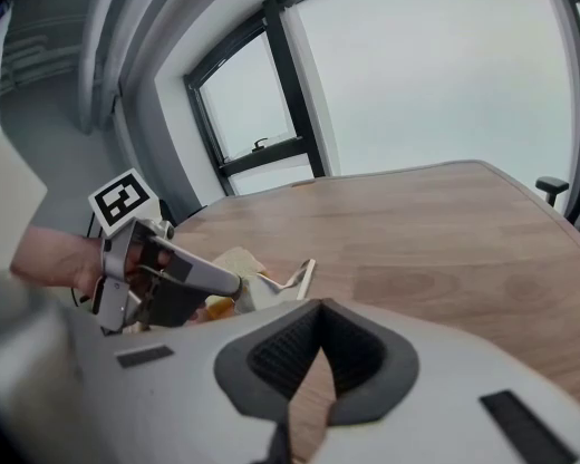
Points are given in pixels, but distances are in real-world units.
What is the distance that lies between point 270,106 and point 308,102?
0.319 metres

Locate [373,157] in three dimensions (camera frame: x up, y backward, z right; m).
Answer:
(0.423, -0.824, 0.467)

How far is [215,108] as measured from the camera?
113.9cm

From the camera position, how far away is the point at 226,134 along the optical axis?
4.063 ft

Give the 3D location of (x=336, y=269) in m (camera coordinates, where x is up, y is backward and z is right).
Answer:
(-0.055, -0.234, 0.065)

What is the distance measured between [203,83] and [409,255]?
167.0 centimetres

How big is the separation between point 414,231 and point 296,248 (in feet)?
0.691

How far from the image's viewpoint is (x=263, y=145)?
3.719ft

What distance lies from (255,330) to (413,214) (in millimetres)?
317

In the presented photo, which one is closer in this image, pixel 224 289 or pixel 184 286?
pixel 184 286

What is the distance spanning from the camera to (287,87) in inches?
28.77

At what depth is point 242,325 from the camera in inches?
3.09

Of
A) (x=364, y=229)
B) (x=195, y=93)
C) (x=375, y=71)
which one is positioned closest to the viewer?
(x=364, y=229)

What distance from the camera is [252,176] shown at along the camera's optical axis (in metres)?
1.306

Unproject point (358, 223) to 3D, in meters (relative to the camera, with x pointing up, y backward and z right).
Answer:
(0.015, -0.308, 0.133)

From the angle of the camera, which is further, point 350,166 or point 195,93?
point 195,93

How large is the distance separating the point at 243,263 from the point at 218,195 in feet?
4.217

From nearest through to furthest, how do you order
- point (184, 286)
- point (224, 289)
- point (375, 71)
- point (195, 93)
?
1. point (184, 286)
2. point (224, 289)
3. point (375, 71)
4. point (195, 93)

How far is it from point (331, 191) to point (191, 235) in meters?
0.554

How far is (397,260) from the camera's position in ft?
0.654

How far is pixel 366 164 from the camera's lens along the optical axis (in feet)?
2.842

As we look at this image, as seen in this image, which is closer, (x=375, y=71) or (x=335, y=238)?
(x=335, y=238)

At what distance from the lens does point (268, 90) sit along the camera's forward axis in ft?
2.874
